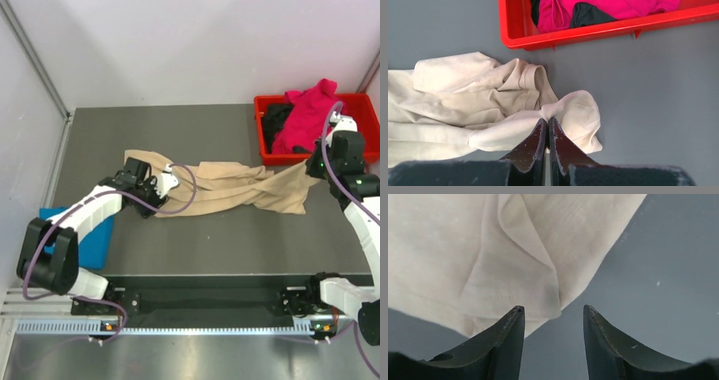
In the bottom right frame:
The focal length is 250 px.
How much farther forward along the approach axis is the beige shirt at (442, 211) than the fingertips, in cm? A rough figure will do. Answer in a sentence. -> The approach-axis offset between the TCP and the beige shirt at (442, 211) is 7 cm.
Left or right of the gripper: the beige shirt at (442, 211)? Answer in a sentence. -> Relative to the gripper, the beige shirt at (442, 211) is on the left.
